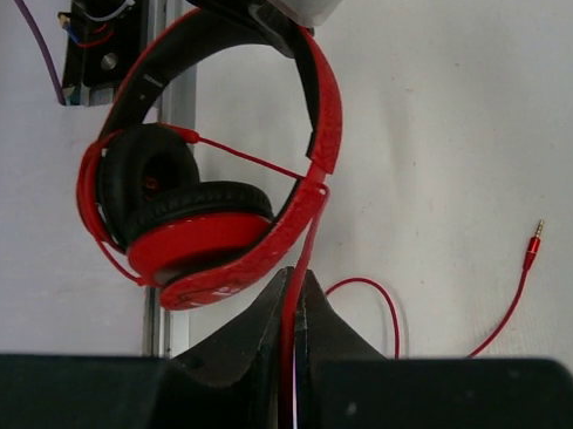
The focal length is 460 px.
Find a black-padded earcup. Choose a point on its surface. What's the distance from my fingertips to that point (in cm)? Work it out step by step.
Where the fingertips would meet: at (296, 280), depth ~ 14.9 cm
Black-padded earcup: at (147, 163), depth ~ 30.0 cm
Forward = object depth - fingertip depth = 30.0 - 14.9 = 15.1 cm
Right of the fingertips ~ -10.4 cm
Down from the fingertips ~ -6.0 cm
Straight-line distance = sqrt(forward**2 + right**2 + down**2) = sqrt(15.1**2 + (-10.4)**2 + (-6.0)**2) = 19.3 cm
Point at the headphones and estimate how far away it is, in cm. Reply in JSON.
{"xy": [196, 239], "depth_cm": 25.2}
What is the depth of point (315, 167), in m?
0.250
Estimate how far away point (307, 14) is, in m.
0.144
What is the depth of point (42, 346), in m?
0.426
